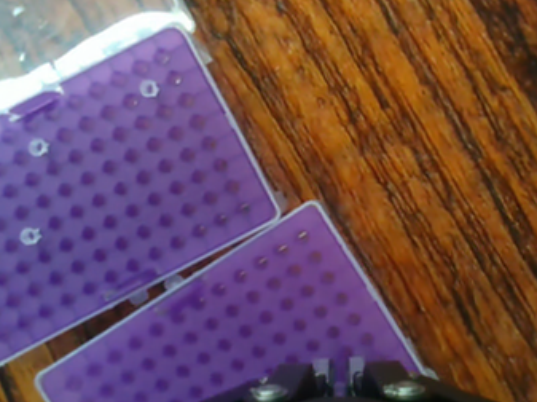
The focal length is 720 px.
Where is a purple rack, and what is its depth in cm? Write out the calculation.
Position in the image: (101, 187)
Edges: (32, 99), (133, 292)
Span in the image = √((133 − 32)² + (292 − 99)²) = 218 px
Physical span ≈ 7.8 cm
Depth = focal length × physical span / span in the image = 720 × 7.8 / 218 = 25.8 cm
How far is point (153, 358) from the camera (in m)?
0.26
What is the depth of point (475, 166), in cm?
30.6
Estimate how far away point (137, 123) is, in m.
0.26
